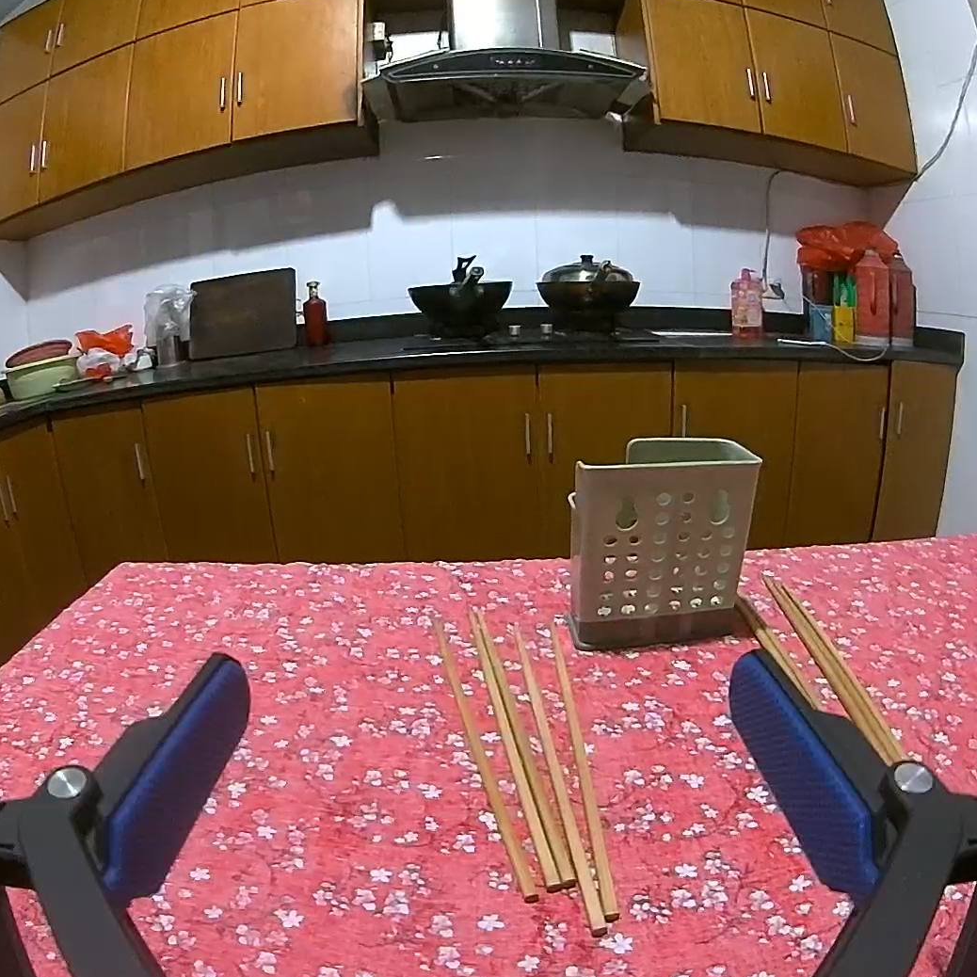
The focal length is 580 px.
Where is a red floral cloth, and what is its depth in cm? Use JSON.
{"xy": [341, 922], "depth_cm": 20.3}
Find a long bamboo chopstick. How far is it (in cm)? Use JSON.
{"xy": [472, 731], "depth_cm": 33.6}
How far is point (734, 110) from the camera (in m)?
1.452
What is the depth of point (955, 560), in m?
0.506
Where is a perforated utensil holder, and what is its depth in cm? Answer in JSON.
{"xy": [660, 532], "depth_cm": 39.4}
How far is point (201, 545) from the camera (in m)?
1.590
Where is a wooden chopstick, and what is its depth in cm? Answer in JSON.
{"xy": [534, 689], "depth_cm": 37.1}
